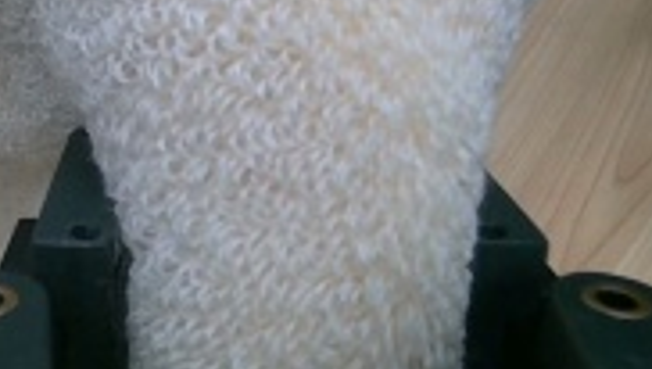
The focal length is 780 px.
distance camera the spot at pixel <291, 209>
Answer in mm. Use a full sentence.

From the viewpoint of this photo, the spot at pixel <291, 209> is 74 millimeters away.

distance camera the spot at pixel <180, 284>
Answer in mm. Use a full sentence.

From the viewpoint of this photo, the spot at pixel <180, 284> is 76 millimeters away.

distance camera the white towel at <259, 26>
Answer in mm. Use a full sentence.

From the viewpoint of this photo, the white towel at <259, 26> is 73 millimeters away.

